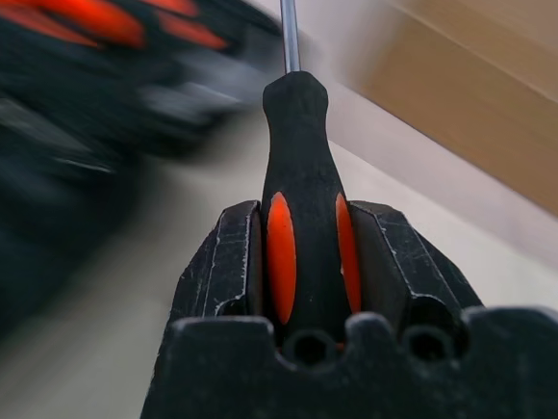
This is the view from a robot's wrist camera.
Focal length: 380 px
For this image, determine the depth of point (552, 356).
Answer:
5.4 centimeters.
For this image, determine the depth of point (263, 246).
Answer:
9.1 centimeters.
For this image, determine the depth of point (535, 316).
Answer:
5.9 centimeters.
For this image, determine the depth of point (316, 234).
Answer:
8.6 centimeters.
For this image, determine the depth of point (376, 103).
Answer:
26.4 centimeters.
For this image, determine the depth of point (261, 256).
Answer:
8.5 centimeters.
